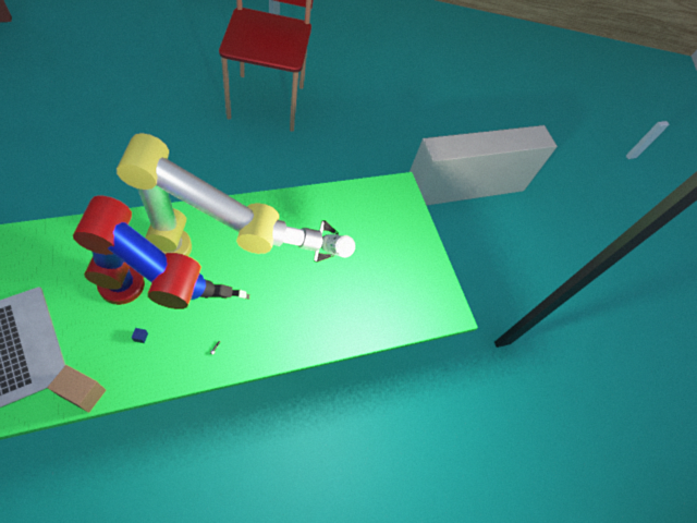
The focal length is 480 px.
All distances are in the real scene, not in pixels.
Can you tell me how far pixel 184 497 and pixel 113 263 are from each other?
1.08 metres

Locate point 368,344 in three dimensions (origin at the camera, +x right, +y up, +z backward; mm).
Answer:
(66, -271, -1579)

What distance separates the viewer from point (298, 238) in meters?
1.41

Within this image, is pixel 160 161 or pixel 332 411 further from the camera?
pixel 332 411

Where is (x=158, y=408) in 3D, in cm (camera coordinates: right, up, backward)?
(-80.4, -62.0, -205.2)

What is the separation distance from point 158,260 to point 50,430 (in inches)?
48.39

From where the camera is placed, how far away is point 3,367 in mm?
1365

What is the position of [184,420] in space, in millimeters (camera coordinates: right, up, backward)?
(-691, -668, -2045)

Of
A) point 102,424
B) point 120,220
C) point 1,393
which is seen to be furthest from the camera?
point 102,424

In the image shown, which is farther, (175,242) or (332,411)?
(332,411)

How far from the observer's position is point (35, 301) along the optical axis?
4.823 ft

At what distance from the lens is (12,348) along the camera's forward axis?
1.39m

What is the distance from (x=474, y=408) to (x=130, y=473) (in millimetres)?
1500

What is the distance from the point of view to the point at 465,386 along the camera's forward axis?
7.580 feet

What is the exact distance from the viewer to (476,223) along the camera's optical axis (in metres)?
2.80

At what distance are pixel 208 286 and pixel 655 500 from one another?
2.20 metres

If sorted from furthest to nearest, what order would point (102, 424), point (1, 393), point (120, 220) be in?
1. point (102, 424)
2. point (1, 393)
3. point (120, 220)

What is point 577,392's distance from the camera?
238.3 centimetres

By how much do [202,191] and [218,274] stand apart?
41.1cm

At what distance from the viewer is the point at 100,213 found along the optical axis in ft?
3.92

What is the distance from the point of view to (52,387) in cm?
128.4

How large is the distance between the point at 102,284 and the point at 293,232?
582mm
